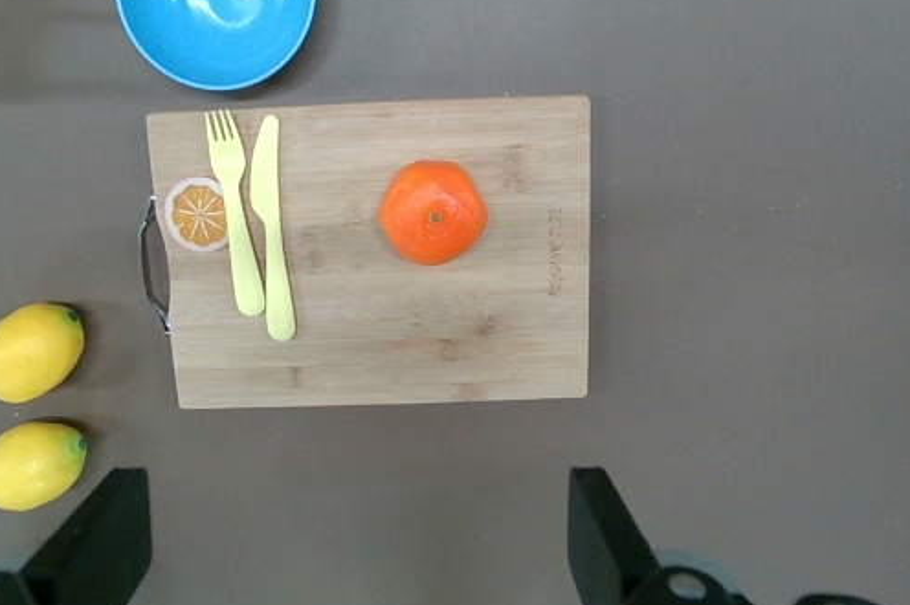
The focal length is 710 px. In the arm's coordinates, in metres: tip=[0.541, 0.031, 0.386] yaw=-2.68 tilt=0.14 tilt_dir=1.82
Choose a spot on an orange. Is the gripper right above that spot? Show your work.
Orange: at (433, 215)
Where the gripper would land: (404, 199)
Error right in the picture ≈ 0.020 m
Error up in the picture ≈ -0.010 m
Picture right, in the arm's axes = (cos(yaw), sin(yaw)) = (cos(-2.68), sin(-2.68)) = (-0.895, -0.445)
Picture up, in the arm's axes = (-sin(yaw), cos(yaw)) = (0.445, -0.895)
Move = error right * picture right + error up * picture up = 0.020 * (-0.895, -0.445) + (-0.010) * (0.445, -0.895) = (-0.022, 0.000) m
New position = tip + move = (0.541, 0.031) + (-0.022, 0.000) = (0.519, 0.031) m
Length of the move = sqrt((-0.022)^2 + 0.000^2) = 0.022 m
Lined up (within 0.02 m)? 0.022 >= 0.02, so no
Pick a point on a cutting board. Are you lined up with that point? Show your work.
Cutting board: at (487, 325)
Where the gripper would land: (404, 199)
Error right in the picture ≈ 0.061 m
Error up in the picture ≈ -0.111 m
Picture right, in the arm's axes = (cos(yaw), sin(yaw)) = (cos(-2.68), sin(-2.68)) = (-0.895, -0.445)
Picture up, in the arm's axes = (-sin(yaw), cos(yaw)) = (0.445, -0.895)
Move = error right * picture right + error up * picture up = 0.061 * (-0.895, -0.445) + (-0.111) * (0.445, -0.895) = (-0.104, 0.072) m
New position = tip + move = (0.541, 0.031) + (-0.104, 0.072) = (0.437, 0.103) m
Length of the move = sqrt((-0.104)^2 + 0.072^2) = 0.126 m
Lined up (within 0.02 m)? 0.126 >= 0.02, so no
